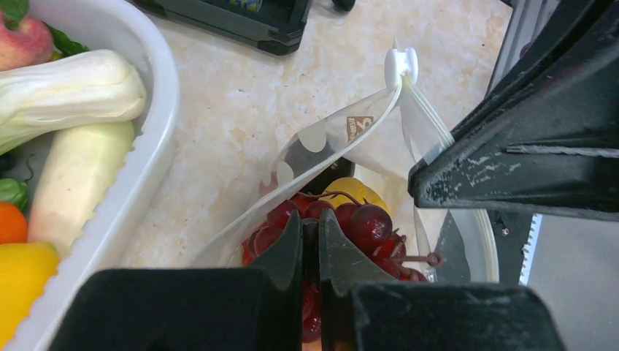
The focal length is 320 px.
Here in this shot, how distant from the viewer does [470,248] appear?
0.445 feet

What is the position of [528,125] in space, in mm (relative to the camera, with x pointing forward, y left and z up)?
(107, -73, 17)

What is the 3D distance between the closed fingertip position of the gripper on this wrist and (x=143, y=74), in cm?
21.1

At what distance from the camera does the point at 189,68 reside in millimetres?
378

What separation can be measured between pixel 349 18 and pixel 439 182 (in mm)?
399

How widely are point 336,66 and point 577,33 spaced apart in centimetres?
33.6

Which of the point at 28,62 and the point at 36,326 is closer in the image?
the point at 36,326

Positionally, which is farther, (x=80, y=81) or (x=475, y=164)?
(x=80, y=81)

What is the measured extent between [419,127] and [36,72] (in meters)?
0.285

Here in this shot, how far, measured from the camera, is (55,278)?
0.175 meters

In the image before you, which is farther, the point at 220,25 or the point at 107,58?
the point at 220,25

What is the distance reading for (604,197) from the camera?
0.111 meters

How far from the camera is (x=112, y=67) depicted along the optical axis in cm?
25.0

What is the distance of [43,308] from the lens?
17.0 cm

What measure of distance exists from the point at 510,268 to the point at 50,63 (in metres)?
0.526

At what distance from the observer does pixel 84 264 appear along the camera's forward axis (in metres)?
0.179

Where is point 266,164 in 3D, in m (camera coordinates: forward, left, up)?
(0.371, 0.057, 0.013)

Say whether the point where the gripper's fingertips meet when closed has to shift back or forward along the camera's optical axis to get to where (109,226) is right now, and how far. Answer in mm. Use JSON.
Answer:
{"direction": "forward", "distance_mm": 37}

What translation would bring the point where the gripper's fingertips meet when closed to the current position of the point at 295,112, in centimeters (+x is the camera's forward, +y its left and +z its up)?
(24.5, 2.3, 9.8)

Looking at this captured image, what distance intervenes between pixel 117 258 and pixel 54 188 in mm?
83

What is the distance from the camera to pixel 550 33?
116mm

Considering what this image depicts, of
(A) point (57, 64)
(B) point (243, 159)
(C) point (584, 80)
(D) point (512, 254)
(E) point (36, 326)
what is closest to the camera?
(C) point (584, 80)

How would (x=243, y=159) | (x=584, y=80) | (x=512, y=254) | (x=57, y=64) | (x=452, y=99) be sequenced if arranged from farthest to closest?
1. (x=452, y=99)
2. (x=512, y=254)
3. (x=243, y=159)
4. (x=57, y=64)
5. (x=584, y=80)

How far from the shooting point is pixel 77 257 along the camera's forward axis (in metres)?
0.179

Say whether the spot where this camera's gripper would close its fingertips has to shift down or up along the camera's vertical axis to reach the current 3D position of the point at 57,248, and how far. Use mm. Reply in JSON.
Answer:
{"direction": "down", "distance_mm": 38}

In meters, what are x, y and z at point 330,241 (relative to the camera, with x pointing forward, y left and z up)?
(0.102, -0.005, -0.021)

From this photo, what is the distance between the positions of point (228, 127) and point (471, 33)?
0.403 meters
